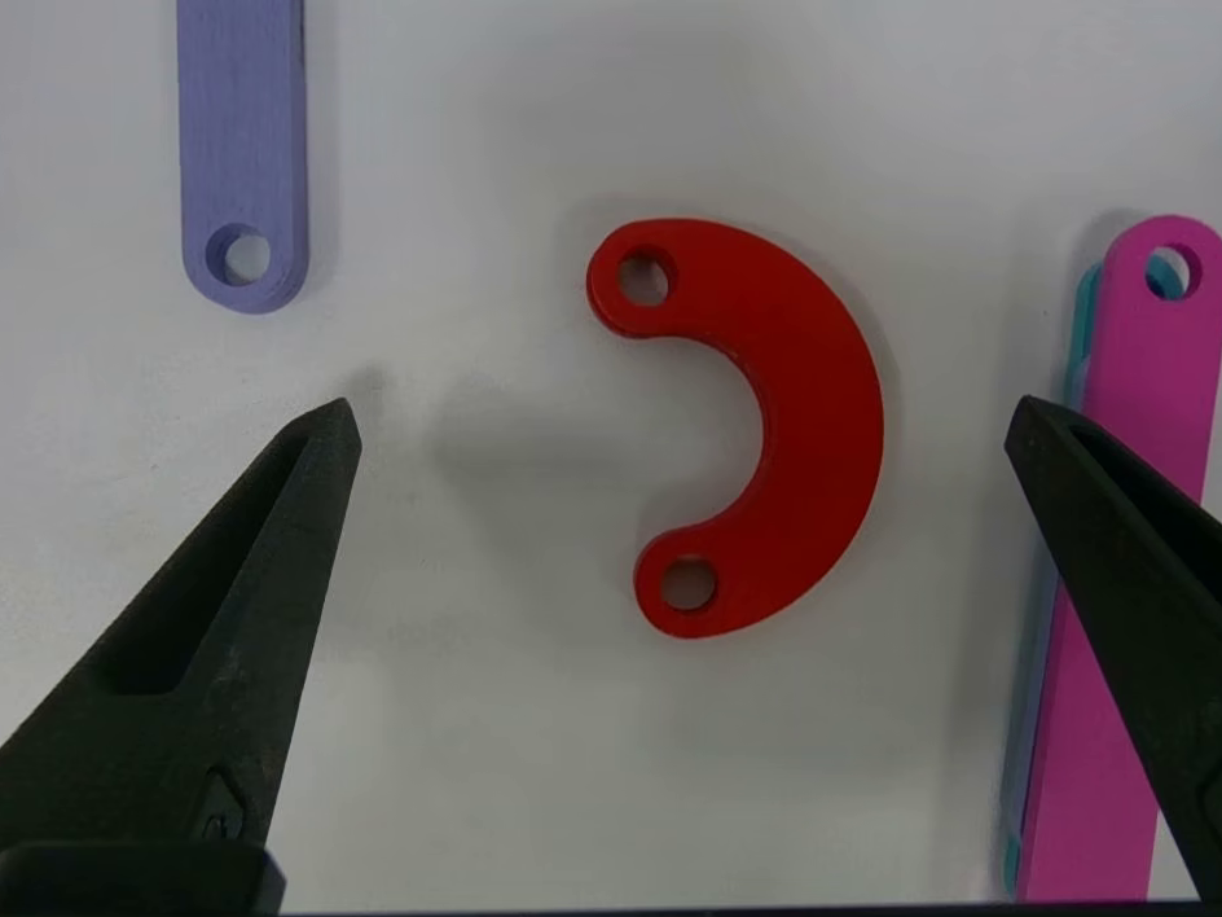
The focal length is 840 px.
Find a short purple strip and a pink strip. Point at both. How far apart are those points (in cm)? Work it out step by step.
Short purple strip: at (244, 156), depth ≈ 13.3 cm
Pink strip: at (1097, 744), depth ≈ 13.2 cm
Difference in the image plane ≈ 16.6 cm
Depth difference = 13.3 - 13.2 = 0.1 cm
Total distance = √(difference in the image plane² + depth difference²) = √(16.6² + 0.1²) = 16.6 cm
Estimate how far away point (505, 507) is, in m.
0.141
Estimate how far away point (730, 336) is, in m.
0.136
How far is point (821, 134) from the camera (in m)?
0.144
